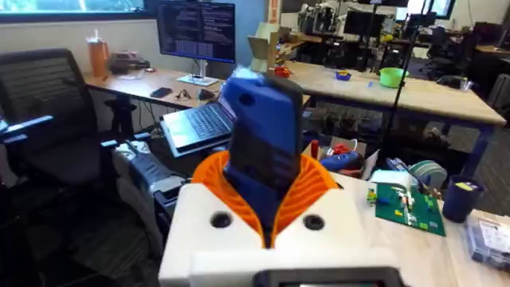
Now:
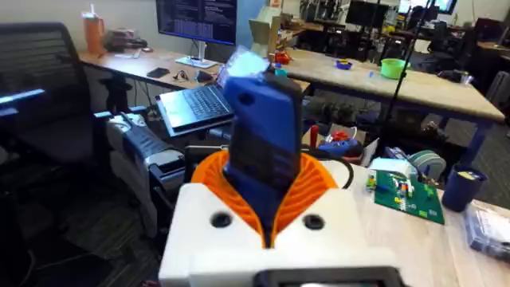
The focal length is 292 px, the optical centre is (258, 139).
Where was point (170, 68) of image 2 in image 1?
[173, 87]
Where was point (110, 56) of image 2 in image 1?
[114, 78]
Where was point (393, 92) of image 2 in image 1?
[393, 101]
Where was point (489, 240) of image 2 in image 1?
[490, 251]
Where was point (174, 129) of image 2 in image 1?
[177, 149]
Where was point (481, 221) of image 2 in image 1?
[482, 231]
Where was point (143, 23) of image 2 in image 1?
[145, 45]
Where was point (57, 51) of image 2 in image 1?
[63, 76]
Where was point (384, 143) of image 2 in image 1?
[385, 154]
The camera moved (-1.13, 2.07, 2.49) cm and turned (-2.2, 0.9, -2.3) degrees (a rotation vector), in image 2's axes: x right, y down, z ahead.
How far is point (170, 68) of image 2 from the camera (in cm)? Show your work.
Same point in image 1: (173, 87)
Lens distortion: small
Without the rotation = (173, 87) rotated by (2.2, -0.9, 2.3) degrees = (170, 72)
Disparity in y = 72 - 68 = 4 px, too small to triangulate
Depth ≈ 184.1 cm
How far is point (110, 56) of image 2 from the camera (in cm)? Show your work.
Same point in image 1: (114, 78)
Lens distortion: small
Without the rotation = (114, 78) rotated by (2.2, -0.9, 2.3) degrees = (110, 60)
Disparity in y = 60 - 56 = 4 px, too small to triangulate
Depth ≈ 192.4 cm
